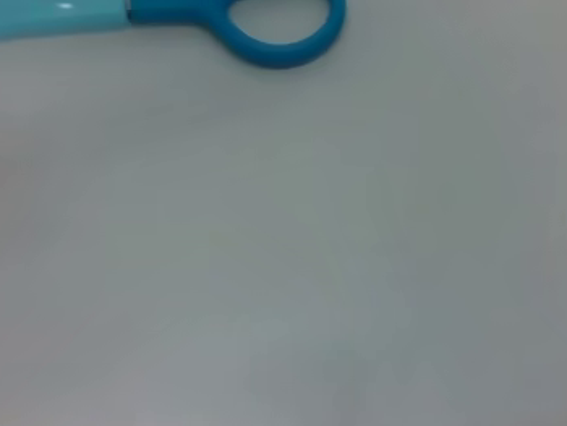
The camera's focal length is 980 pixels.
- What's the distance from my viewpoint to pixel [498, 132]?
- I'd say 9 in.
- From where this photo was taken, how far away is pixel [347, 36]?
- 10 in from the camera.
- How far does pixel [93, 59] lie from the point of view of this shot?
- 10 in.
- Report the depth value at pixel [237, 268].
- I'd estimate 9 in.
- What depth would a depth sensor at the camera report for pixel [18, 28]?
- About 10 in.
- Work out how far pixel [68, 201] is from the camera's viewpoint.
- Close to 9 in.
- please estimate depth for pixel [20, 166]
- 9 in, roughly.
